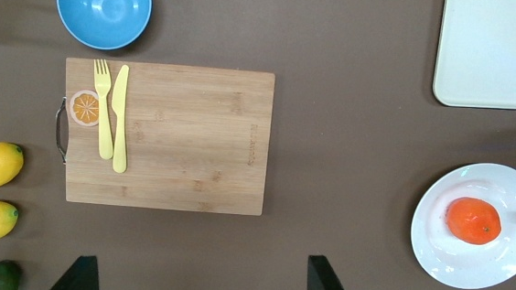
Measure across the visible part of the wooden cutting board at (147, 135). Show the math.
True size ≈ 32.3 cm
Edges: (68, 129), (268, 145)
Size in the image = √((268 - 68)² + (145 - 129)²) = 201 px
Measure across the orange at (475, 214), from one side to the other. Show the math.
True size ≈ 7.2 cm
Edges: (463, 240), (483, 201)
Size in the image = √((483 - 463)² + (240 - 201)²) = 44 px
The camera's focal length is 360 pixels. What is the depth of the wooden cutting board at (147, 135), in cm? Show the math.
Distance from the camera = focal length · true size / size in the image = 360 · 32.3 / 201 = 57.9 cm
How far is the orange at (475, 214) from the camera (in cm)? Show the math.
Distance from the camera = focal length · true size / size in the image = 360 · 7.2 / 44 = 58.9 cm
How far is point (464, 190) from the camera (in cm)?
60.3
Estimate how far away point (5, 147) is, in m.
0.56
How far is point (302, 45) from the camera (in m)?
0.57
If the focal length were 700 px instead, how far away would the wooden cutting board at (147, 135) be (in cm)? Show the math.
Distance from the camera = focal length · true size / size in the image = 700 · 32.3 / 201 = 112.5 cm
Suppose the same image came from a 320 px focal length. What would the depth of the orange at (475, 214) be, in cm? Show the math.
Distance from the camera = focal length · true size / size in the image = 320 · 7.2 / 44 = 52.4 cm
